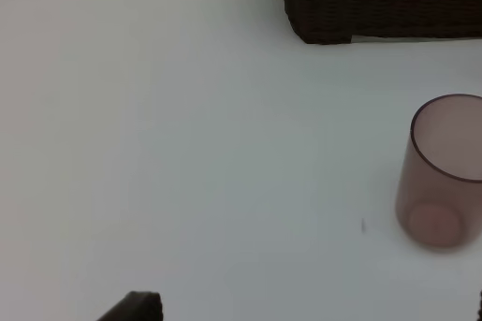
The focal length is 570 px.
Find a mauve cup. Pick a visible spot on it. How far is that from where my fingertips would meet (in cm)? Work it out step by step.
Where the fingertips would meet: at (320, 308), depth ~ 12.4 cm
Mauve cup: at (466, 152), depth ~ 37.7 cm
Forward = object depth - fingertip depth = 37.7 - 12.4 = 25.3 cm
Right of the fingertips ~ 10.4 cm
Down from the fingertips ~ -4.2 cm
Straight-line distance = sqrt(forward**2 + right**2 + down**2) = sqrt(25.3**2 + 10.4**2 + (-4.2)**2) = 27.7 cm
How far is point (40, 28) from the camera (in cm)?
53.7
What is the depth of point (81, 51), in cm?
52.0
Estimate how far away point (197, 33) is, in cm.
53.6
